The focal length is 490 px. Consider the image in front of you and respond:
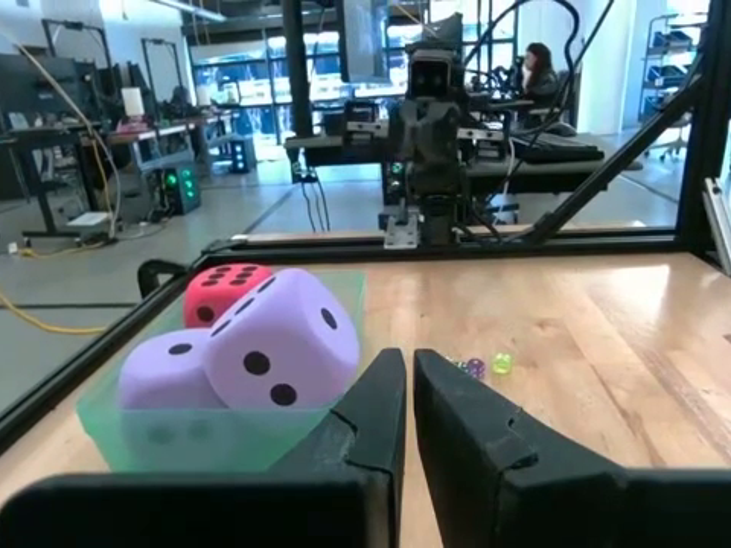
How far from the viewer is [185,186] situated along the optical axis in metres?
4.441

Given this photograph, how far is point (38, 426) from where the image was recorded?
0.420 meters

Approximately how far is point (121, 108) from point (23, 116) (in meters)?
0.788

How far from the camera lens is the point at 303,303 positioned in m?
0.320

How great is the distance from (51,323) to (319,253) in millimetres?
2372

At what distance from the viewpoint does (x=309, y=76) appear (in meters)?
1.195

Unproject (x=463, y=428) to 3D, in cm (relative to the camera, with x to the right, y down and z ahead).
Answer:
(1.4, 2.2, 7.1)

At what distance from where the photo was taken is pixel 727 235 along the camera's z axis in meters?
0.645

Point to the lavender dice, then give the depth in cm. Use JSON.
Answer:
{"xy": [280, 343], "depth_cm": 30.1}

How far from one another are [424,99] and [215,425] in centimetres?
41.9

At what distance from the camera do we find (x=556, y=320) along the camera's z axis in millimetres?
543

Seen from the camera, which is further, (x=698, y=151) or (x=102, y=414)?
(x=698, y=151)

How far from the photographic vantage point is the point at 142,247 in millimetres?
3609

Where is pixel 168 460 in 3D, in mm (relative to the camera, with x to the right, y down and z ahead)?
(-139, 132, 343)

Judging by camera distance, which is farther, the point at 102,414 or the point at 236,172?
the point at 236,172

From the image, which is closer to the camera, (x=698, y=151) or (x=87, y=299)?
(x=698, y=151)

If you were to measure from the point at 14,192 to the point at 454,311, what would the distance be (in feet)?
18.221

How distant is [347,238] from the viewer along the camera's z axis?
33.13 inches
